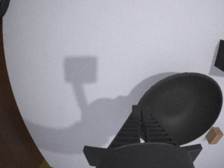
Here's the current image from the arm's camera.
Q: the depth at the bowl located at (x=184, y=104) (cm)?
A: 19.6 cm
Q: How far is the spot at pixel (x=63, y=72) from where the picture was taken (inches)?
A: 8.4 in
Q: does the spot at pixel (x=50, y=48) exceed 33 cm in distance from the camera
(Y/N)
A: N
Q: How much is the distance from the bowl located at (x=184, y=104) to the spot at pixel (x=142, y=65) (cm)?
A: 10.6 cm
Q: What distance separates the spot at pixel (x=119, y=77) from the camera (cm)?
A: 19.8 cm
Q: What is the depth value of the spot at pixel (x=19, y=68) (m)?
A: 0.231 m
